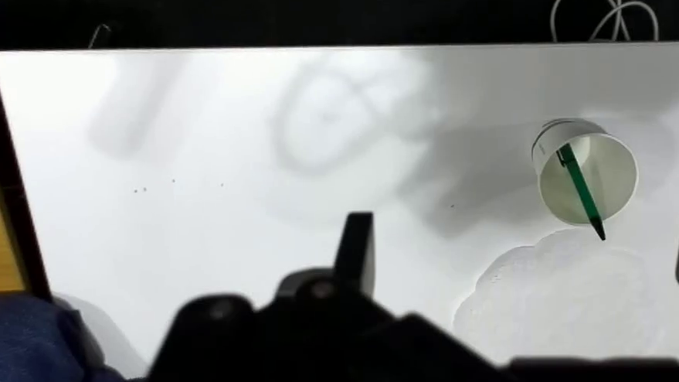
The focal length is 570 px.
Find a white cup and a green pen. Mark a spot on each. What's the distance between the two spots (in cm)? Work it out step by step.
White cup: at (604, 155), depth ≈ 55.1 cm
Green pen: at (587, 206), depth ≈ 51.1 cm
Offset in the image plane ≈ 5.4 cm
Depth offset = 55.1 − 51.1 = 4.0 cm
Straight-line distance = √(offset in the image plane² + depth offset²) = √(5.4² + 4.0²) = 6.7 cm
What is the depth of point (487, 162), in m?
0.604
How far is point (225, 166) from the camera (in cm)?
59.5
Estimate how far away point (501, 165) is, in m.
0.606
